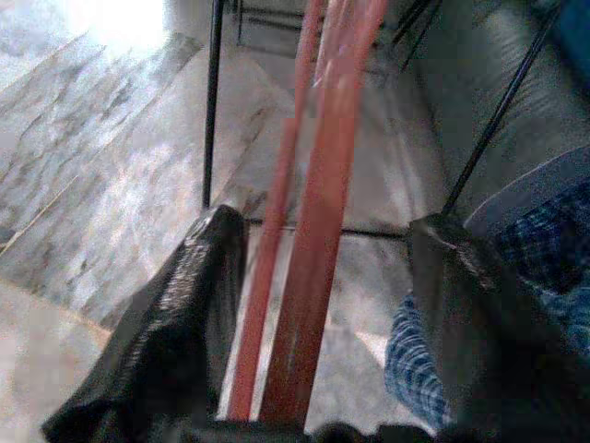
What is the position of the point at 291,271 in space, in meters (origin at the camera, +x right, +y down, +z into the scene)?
(-0.001, 0.013, 0.093)

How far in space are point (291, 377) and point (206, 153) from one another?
665 millimetres

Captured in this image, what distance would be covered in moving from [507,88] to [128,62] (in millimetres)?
926

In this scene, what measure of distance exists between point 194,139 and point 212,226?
901 millimetres

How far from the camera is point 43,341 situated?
0.660 meters

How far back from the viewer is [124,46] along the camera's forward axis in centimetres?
104.4

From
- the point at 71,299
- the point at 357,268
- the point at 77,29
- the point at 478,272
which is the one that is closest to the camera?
the point at 478,272

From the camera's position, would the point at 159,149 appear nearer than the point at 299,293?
No

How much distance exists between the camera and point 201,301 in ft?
0.203

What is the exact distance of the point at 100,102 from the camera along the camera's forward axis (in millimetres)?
935

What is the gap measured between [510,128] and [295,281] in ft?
2.536

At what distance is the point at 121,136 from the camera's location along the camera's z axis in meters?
0.900

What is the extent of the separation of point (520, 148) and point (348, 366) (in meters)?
0.527

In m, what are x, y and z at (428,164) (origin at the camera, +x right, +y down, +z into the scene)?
(0.369, -0.152, 1.031)

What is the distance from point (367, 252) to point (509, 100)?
1.361ft

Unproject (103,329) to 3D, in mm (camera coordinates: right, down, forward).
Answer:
(-349, 201, 686)

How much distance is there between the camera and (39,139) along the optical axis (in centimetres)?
85.4

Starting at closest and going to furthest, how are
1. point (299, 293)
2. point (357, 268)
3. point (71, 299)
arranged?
point (299, 293) < point (71, 299) < point (357, 268)

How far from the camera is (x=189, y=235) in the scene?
0.080m

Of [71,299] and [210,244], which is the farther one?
[71,299]

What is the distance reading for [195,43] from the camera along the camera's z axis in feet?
3.610

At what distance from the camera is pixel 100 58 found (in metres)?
1.005

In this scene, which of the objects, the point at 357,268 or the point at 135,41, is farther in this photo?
the point at 135,41
